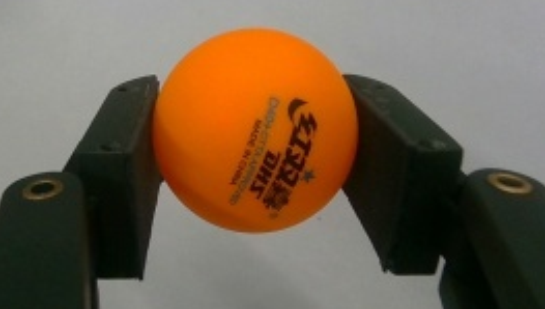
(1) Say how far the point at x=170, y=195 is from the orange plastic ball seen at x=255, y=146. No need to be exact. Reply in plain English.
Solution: Around 11 cm.
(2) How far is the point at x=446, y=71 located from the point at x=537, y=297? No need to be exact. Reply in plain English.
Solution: Around 16 cm, point to point.
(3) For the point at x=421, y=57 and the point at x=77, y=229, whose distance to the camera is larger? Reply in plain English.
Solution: The point at x=421, y=57, it's more distant.
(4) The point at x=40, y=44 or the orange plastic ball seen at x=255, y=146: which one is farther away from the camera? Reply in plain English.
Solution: The point at x=40, y=44 is more distant.
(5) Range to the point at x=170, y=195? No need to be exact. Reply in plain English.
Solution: The depth is 19 cm.
